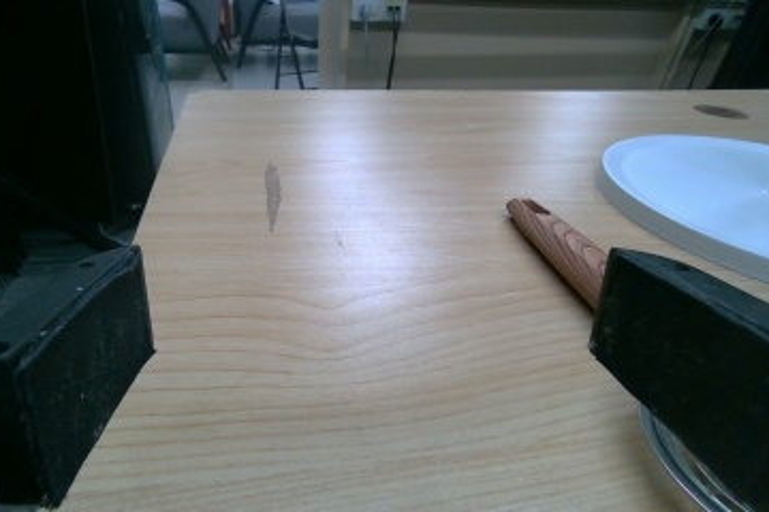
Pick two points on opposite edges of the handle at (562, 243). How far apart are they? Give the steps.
Actual size: about 2.0 cm
Edges: (546, 260), (575, 231)
Size in pixels = sqrt((575 - 546)^2 + (260 - 231)^2) = 41 px
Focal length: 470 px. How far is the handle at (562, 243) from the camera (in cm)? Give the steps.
Depth = focal length * actual size / size in pixels = 470 * 2.0 / 41 = 22.9 cm
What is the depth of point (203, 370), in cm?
16.8
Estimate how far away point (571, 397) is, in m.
0.16
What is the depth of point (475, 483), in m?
0.14
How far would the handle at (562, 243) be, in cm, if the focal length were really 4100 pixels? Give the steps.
Depth = focal length * actual size / size in pixels = 4100 * 2.0 / 41 = 200.0 cm
